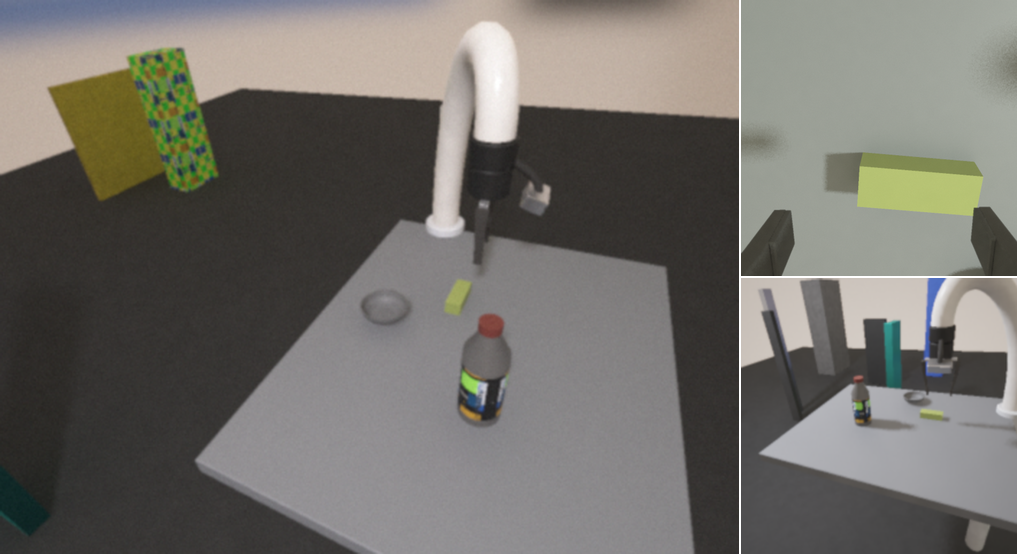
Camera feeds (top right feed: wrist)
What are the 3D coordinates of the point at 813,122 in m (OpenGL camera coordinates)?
(-0.043, 0.010, -0.215)

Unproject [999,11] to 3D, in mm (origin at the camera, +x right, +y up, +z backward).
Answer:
(71, 74, -188)

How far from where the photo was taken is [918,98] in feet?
0.678

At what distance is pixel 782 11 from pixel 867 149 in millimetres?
100

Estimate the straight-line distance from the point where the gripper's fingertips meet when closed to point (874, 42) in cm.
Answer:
11.9

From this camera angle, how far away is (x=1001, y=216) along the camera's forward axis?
9.13 inches

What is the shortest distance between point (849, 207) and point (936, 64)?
0.384ft

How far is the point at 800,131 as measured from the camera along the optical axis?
21.7cm

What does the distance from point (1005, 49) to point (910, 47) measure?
58 mm

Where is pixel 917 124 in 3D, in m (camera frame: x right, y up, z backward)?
(0.026, 0.009, -0.212)

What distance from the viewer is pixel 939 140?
0.215 meters

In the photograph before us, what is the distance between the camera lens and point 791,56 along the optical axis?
0.662 ft

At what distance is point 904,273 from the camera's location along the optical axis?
9.90 inches

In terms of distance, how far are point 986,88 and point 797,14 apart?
124 mm

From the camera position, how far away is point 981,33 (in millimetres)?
193

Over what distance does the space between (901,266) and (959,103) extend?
13.3cm

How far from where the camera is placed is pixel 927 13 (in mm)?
190

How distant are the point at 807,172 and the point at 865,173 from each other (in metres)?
0.049

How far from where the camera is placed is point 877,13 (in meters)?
0.191
